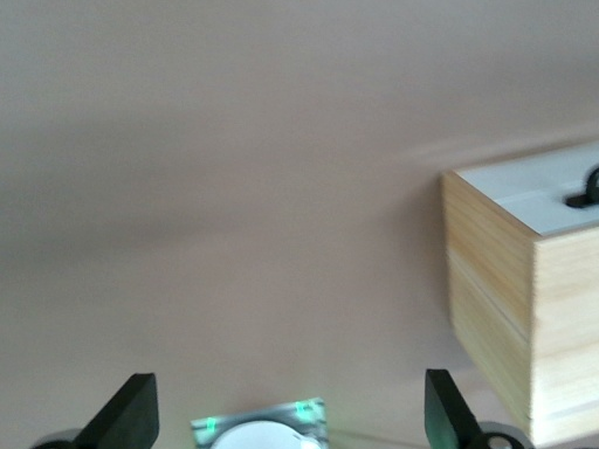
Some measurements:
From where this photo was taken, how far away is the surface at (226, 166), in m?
0.521

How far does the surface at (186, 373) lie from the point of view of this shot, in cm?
63.3

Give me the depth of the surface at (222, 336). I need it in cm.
61.5

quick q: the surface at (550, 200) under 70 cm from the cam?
Yes.

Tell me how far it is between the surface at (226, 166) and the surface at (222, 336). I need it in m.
0.235

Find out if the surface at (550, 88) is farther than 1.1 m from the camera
No.

